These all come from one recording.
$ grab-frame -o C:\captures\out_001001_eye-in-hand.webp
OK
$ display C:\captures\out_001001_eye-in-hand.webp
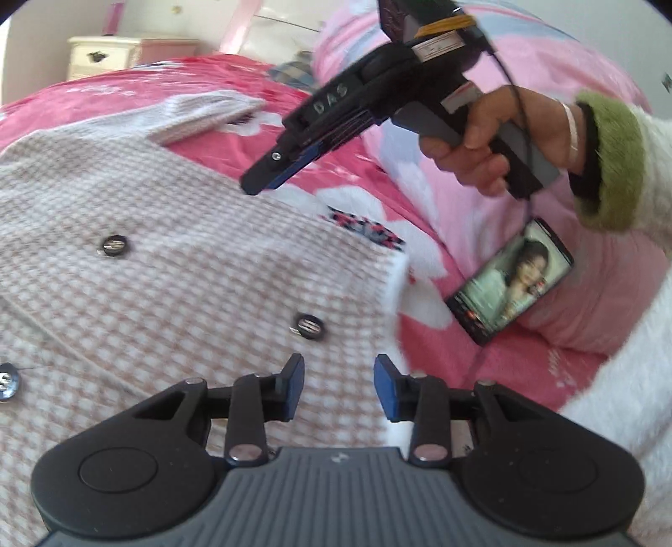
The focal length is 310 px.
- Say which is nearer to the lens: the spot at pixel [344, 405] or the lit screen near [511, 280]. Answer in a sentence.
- Looking at the spot at pixel [344, 405] and the lit screen near [511, 280], what sits nearer the lens is the spot at pixel [344, 405].
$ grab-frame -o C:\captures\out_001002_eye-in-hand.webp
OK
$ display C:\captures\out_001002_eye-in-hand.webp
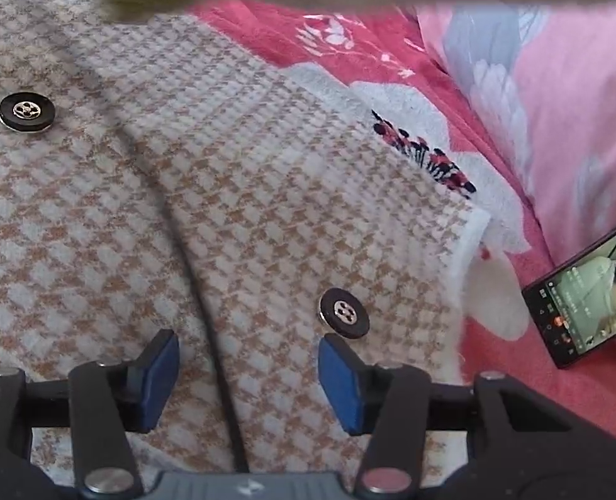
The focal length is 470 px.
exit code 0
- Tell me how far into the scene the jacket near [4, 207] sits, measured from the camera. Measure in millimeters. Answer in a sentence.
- In this image, the depth of the jacket near [4, 207] is roughly 143 millimeters.
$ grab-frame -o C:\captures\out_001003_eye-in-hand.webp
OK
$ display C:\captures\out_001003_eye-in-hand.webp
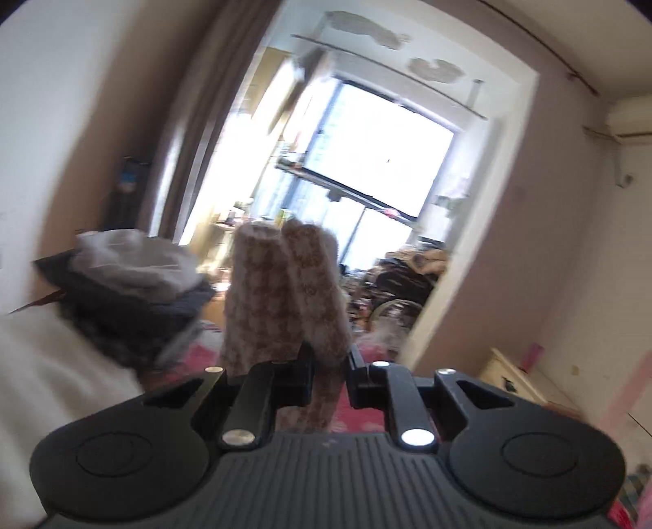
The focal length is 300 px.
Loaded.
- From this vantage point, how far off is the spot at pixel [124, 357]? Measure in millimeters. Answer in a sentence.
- Looking through the camera, the spot at pixel [124, 357] is about 364 millimeters away.
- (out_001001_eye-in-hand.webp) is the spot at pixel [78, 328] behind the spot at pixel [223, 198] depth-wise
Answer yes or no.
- No
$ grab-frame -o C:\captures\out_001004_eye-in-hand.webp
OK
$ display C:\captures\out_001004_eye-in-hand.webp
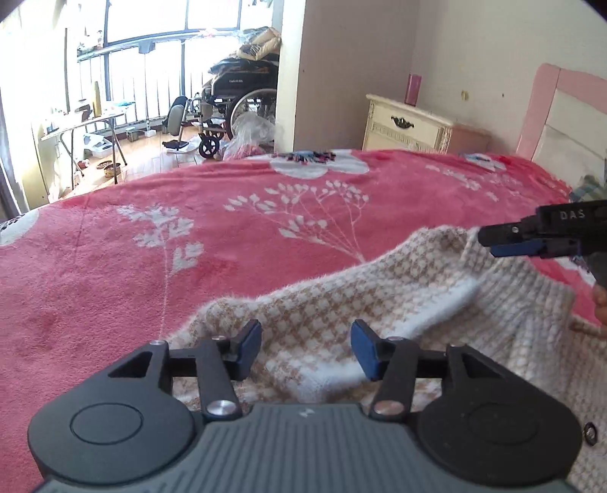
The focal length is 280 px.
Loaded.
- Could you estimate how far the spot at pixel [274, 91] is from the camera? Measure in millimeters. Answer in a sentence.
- The spot at pixel [274, 91] has a depth from the camera of 1496 millimeters.
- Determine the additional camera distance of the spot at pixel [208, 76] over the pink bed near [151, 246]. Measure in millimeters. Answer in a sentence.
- Taking the pink bed near [151, 246] as the reference, the spot at pixel [208, 76] is farther away by 1324 millimeters.
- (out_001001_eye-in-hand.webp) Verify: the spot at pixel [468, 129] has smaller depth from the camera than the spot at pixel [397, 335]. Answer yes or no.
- Yes
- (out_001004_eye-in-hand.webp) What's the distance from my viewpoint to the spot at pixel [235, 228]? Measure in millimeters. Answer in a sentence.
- Relative to the camera, the spot at pixel [235, 228] sits at a depth of 322 millimeters.
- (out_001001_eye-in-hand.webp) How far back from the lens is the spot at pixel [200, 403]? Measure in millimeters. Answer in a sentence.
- Along the camera's viewing axis, the spot at pixel [200, 403] is 82 millimeters out.
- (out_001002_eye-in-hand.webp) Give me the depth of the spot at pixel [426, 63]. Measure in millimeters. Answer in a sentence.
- The distance between the lens and the spot at pixel [426, 63] is 506 millimeters.
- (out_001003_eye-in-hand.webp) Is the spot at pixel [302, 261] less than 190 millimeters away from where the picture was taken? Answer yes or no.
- Yes
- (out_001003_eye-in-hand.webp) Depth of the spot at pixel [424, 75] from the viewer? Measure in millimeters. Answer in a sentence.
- Measured from the camera, the spot at pixel [424, 75] is 2545 millimeters away.
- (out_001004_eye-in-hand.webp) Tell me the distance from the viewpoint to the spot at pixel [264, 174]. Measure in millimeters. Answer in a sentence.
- The depth at the spot at pixel [264, 174] is 442 millimeters.
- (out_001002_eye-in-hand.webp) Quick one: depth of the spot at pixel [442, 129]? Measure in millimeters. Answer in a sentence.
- The spot at pixel [442, 129] has a depth from the camera of 413 millimeters.
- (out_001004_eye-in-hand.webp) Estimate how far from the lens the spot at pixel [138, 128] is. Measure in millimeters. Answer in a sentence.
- The camera sees the spot at pixel [138, 128] at a depth of 2271 millimeters.
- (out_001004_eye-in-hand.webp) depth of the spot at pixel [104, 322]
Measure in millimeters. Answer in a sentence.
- In camera coordinates, the spot at pixel [104, 322] has a depth of 205 millimeters.
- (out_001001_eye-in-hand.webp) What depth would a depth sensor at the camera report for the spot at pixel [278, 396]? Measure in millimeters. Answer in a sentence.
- The picture puts the spot at pixel [278, 396] at a depth of 97 millimeters.
